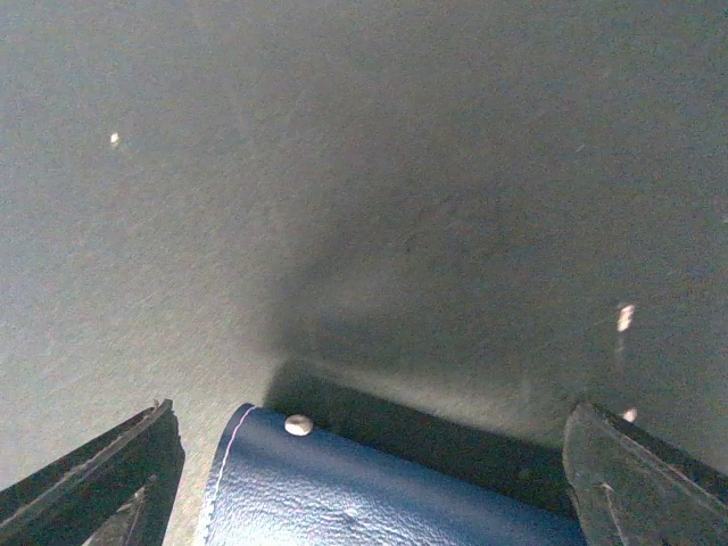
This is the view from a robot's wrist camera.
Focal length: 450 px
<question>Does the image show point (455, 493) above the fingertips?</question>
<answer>no</answer>
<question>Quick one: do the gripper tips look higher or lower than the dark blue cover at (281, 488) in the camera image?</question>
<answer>higher</answer>
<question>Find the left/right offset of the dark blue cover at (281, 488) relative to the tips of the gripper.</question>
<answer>2.0 cm to the left</answer>
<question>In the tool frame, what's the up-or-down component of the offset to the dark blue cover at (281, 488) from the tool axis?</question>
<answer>1.3 cm down</answer>
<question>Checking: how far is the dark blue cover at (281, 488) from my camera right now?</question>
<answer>9.7 cm</answer>
